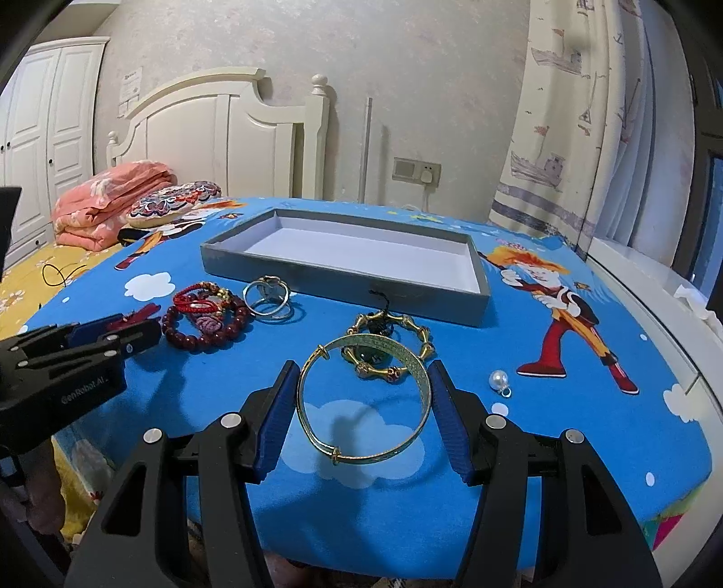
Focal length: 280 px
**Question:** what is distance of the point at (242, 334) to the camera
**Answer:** 0.200 m or so.

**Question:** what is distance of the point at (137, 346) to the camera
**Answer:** 0.128 m or so.

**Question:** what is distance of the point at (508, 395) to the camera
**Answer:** 0.164 m or so.

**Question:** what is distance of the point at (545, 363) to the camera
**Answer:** 0.193 m or so.

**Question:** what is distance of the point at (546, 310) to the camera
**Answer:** 0.265 m or so.

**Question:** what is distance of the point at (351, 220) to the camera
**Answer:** 0.383 m or so.

